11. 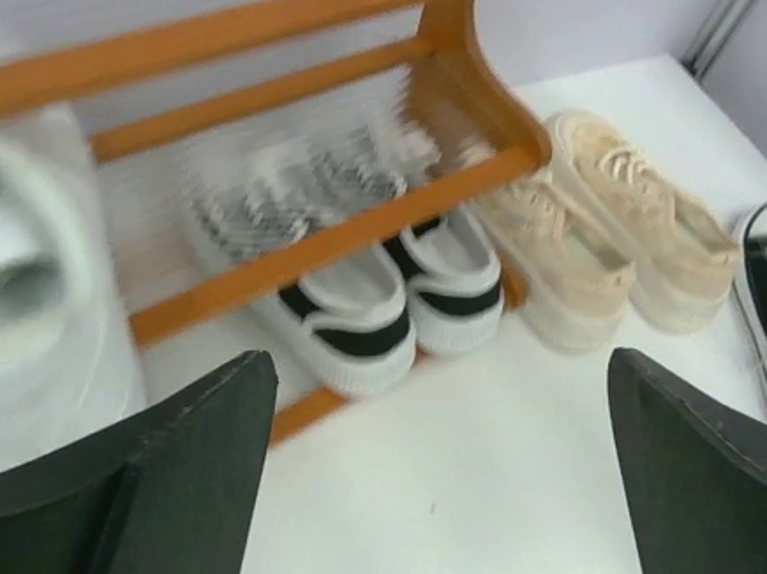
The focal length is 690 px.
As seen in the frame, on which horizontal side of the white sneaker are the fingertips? Right.
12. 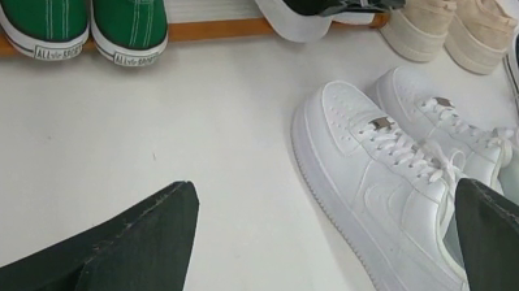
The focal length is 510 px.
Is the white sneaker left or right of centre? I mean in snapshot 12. Right.
